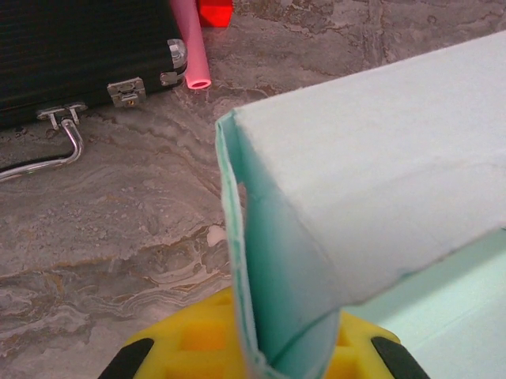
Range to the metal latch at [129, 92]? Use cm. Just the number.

24.4

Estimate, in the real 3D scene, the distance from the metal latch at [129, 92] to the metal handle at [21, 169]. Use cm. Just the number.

10.4

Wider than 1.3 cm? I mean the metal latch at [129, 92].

Yes

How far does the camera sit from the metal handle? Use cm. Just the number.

24.1

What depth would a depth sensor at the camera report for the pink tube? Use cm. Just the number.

27.3

